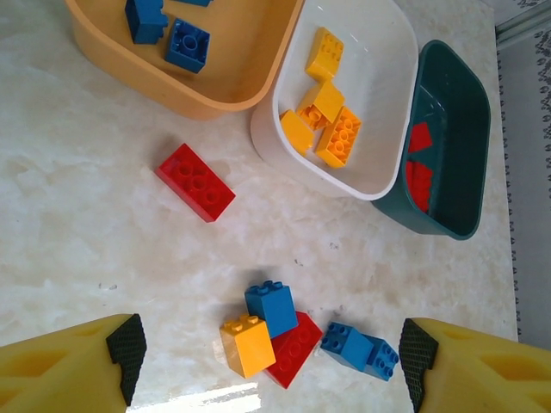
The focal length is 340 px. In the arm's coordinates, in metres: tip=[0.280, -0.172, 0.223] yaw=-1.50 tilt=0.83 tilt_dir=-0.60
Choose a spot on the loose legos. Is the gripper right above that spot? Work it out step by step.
Loose legos: at (270, 308)
Where the gripper would land: (122, 286)
Offset right in the picture: about 0.118 m
Offset up in the picture: about -0.019 m
Picture right, in the arm's axes = (cos(yaw), sin(yaw)) = (cos(-1.50), sin(-1.50)) = (0.071, -0.997)
Picture up, in the arm's axes = (-sin(yaw), cos(yaw)) = (0.997, 0.071)
Move = offset right * picture right + offset up * picture up = 0.118 * (0.071, -0.997) + (-0.019) * (0.997, 0.071) = (-0.011, -0.119) m
New position = tip + move = (0.280, -0.172) + (-0.011, -0.119) = (0.269, -0.291) m
Length of the move = sqrt((-0.011)^2 + (-0.119)^2) = 0.120 m
Lined up (within 0.02 m)? 0.120 >= 0.02, so no
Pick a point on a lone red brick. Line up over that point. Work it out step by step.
Lone red brick: at (195, 181)
Where the gripper would land: (122, 286)
Offset right in the picture: about 0.047 m
Offset up in the picture: about 0.087 m
Picture right, in the arm's axes = (cos(yaw), sin(yaw)) = (cos(-1.50), sin(-1.50)) = (0.071, -0.997)
Picture up, in the arm's axes = (-sin(yaw), cos(yaw)) = (0.997, 0.071)
Move = offset right * picture right + offset up * picture up = 0.047 * (0.071, -0.997) + 0.087 * (0.997, 0.071) = (0.090, -0.041) m
New position = tip + move = (0.280, -0.172) + (0.090, -0.041) = (0.370, -0.213) m
Length of the move = sqrt(0.090^2 + (-0.041)^2) = 0.099 m
Lined up already (within 0.02 m)? 0.099 >= 0.02, so no
